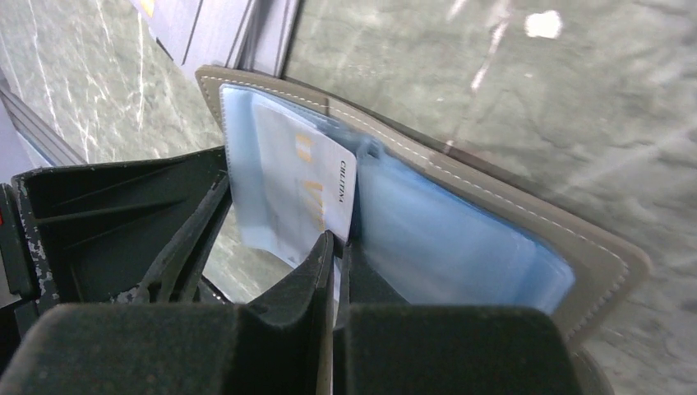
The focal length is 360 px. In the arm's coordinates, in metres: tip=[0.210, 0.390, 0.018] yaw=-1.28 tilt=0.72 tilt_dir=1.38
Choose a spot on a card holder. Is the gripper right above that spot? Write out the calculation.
Card holder: pixel (608, 263)
Spot straight below the gripper: (352, 232)
Error right in the image: about 0.086 m
Error up in the image: about 0.033 m (as if seen from straight overhead; perspective puts the point's pixel below the landing spot)
Image right, in the arm's axes = (cos(yaw), sin(yaw)) = (cos(-1.28), sin(-1.28)) = (0.287, -0.958)
Image up, in the arm's axes = (-sin(yaw), cos(yaw)) = (0.958, 0.287)
Move = error right * image right + error up * image up = 0.086 * (0.287, -0.958) + 0.033 * (0.958, 0.287) = (0.056, -0.073) m
Goal = tip + move = (0.210, 0.390) + (0.056, -0.073) = (0.266, 0.317) m
Length of the move = sqrt(0.056^2 + (-0.073)^2) = 0.092 m
Lined up (within 0.02 m)? 0.092 >= 0.02, so no
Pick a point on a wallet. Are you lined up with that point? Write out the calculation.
Wallet: pixel (470, 243)
Spot straight below the gripper: (352, 232)
Error right in the image: about 0.052 m
Error up in the image: about 0.024 m (as if seen from straight overhead; perspective puts the point's pixel below the landing spot)
Image right, in the arm's axes = (cos(yaw), sin(yaw)) = (cos(-1.28), sin(-1.28)) = (0.287, -0.958)
Image up, in the arm's axes = (-sin(yaw), cos(yaw)) = (0.958, 0.287)
Move = error right * image right + error up * image up = 0.052 * (0.287, -0.958) + 0.024 * (0.958, 0.287) = (0.038, -0.043) m
Goal = tip + move = (0.210, 0.390) + (0.038, -0.043) = (0.248, 0.347) m
Length of the move = sqrt(0.038^2 + (-0.043)^2) = 0.057 m
Lined up (within 0.02 m)? 0.057 >= 0.02, so no
